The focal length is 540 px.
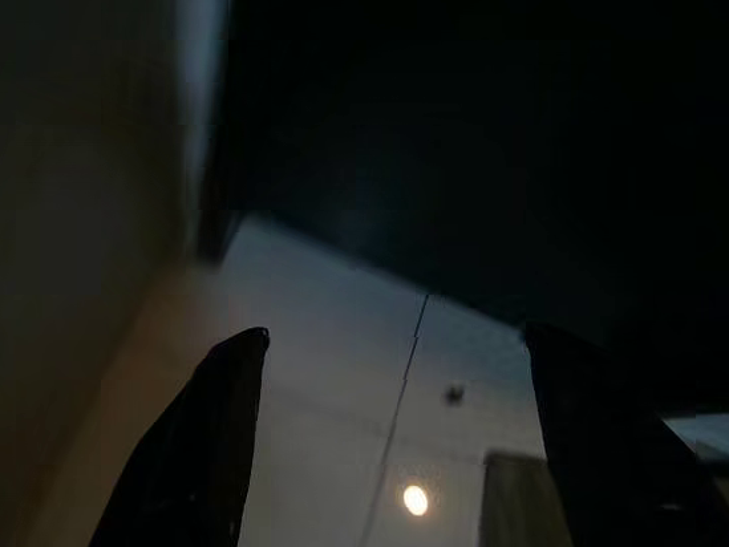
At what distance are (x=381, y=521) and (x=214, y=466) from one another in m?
0.80

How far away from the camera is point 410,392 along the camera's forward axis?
899mm

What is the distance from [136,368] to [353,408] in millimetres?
330

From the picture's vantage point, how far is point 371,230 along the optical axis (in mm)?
822

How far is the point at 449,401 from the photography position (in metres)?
0.92

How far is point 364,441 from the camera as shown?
833 mm

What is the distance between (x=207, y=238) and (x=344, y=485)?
0.44m

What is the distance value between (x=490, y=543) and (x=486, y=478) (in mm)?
96

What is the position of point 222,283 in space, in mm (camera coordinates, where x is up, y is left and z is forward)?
(-13, 226, 848)

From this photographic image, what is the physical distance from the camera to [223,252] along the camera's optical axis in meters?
0.87

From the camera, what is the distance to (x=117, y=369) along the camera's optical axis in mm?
745

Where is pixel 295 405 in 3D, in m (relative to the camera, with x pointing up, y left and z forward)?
(-0.198, 0.105, 0.813)

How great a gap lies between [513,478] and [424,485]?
16.9 cm

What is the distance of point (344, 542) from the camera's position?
76.9cm

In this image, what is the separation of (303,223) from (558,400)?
30.40 inches

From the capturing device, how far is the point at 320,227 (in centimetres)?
84.8

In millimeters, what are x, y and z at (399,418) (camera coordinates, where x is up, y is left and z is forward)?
(-232, -56, 870)

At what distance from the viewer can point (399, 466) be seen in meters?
0.84
